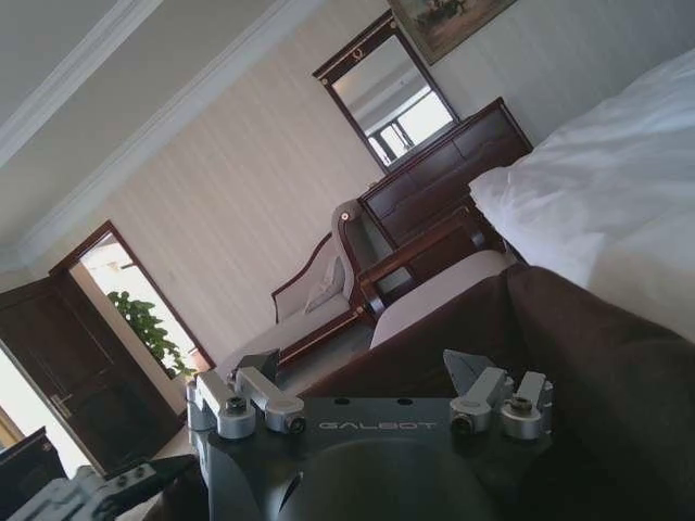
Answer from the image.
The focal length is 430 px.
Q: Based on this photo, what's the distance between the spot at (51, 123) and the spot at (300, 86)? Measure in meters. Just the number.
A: 1.72
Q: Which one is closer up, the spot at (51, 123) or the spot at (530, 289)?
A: spot at (530, 289)
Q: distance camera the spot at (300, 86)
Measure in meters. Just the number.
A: 3.26
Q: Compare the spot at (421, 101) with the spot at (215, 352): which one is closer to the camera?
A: spot at (421, 101)
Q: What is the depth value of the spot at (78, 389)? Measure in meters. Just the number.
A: 3.42
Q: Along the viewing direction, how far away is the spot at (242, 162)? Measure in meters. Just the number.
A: 3.45
